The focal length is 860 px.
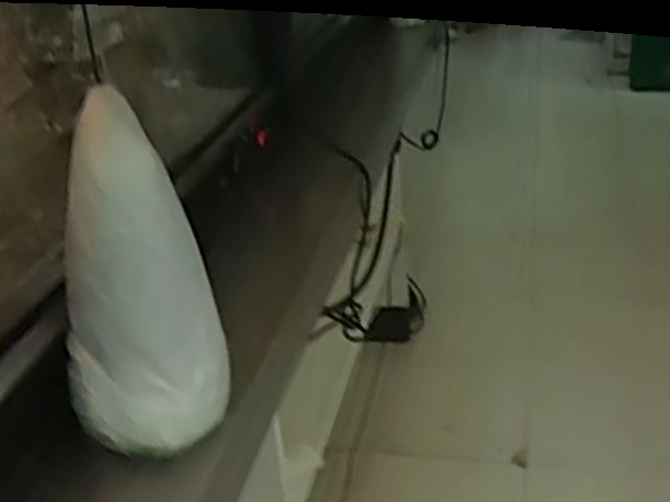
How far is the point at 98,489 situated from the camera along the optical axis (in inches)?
33.10

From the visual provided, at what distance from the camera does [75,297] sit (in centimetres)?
80.3

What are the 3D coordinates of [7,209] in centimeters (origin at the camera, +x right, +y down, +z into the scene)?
(-40.0, -5.0, 106.0)

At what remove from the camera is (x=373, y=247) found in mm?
2131

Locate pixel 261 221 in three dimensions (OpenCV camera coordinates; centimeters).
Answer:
(-12.3, -4.9, 143.6)

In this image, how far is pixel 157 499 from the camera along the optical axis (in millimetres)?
857

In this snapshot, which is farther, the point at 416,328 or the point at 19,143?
the point at 416,328

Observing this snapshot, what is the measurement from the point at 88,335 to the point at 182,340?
84 mm

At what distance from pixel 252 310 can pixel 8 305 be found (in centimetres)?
51.8

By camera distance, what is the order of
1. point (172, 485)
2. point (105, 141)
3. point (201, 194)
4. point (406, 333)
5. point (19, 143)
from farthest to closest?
point (406, 333) → point (201, 194) → point (19, 143) → point (172, 485) → point (105, 141)

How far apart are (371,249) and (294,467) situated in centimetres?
80.1

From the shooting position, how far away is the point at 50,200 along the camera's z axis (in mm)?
1036

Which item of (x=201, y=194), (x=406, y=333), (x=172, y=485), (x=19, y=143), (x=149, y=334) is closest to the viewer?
(x=149, y=334)

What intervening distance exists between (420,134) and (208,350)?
1.91m

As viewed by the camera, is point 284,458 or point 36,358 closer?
point 36,358

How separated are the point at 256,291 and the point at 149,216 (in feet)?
2.45

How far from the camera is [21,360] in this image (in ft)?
2.70

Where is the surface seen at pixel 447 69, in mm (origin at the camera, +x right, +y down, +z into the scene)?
(342, -549, 2579)

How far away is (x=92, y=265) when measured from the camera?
73.3 cm

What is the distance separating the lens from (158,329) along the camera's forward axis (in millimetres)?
766

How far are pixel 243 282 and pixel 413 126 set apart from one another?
1.25 m

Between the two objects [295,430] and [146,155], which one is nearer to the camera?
[146,155]

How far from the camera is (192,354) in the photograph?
81.5cm
